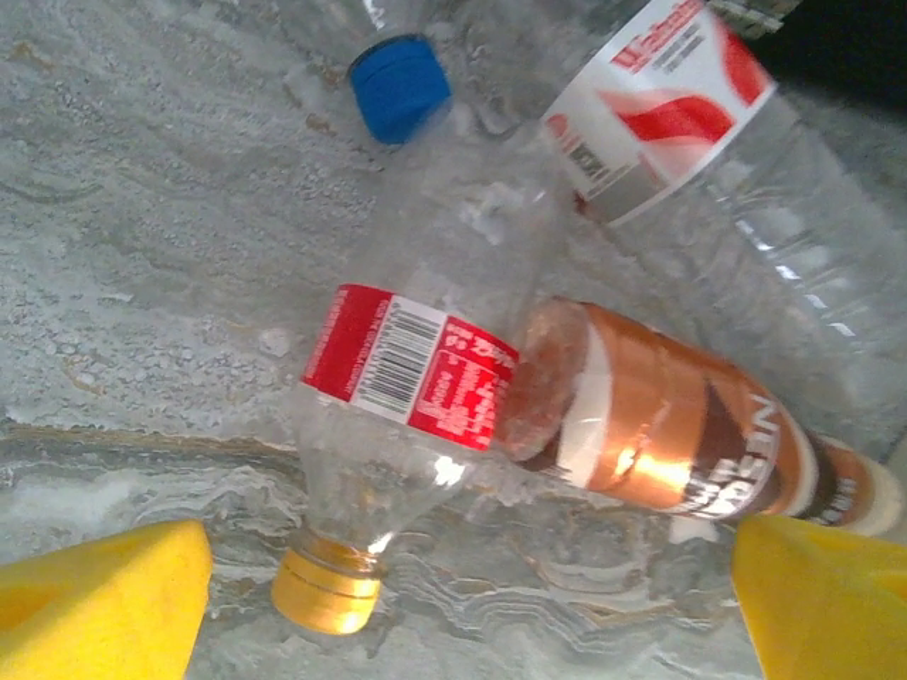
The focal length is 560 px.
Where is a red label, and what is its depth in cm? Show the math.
Location: (407, 361)
Edges: (323, 328), (499, 399)
Size in the image = sqrt((499 - 323)^2 + (399 - 328)^2) = 190 px
Physical size ≈ 5.4 cm
Depth = focal length * physical size / size in the image = 560 * 5.4 / 190 = 15.9 cm
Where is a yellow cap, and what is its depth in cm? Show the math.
Location: (326, 601)
Edges: (274, 582), (376, 602)
Size in the image = sqrt((376 - 274)^2 + (602 - 582)^2) = 104 px
Physical size ≈ 2.9 cm
Depth = focal length * physical size / size in the image = 560 * 2.9 / 104 = 15.6 cm
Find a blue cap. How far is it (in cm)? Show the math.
Location: (398, 78)
Edges: (378, 44), (419, 126)
Size in the image = sqrt((419 - 378)^2 + (126 - 44)^2) = 92 px
Physical size ≈ 2.8 cm
Depth = focal length * physical size / size in the image = 560 * 2.8 / 92 = 17.0 cm
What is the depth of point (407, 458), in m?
0.145
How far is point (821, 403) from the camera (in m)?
0.245
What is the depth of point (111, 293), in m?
0.187
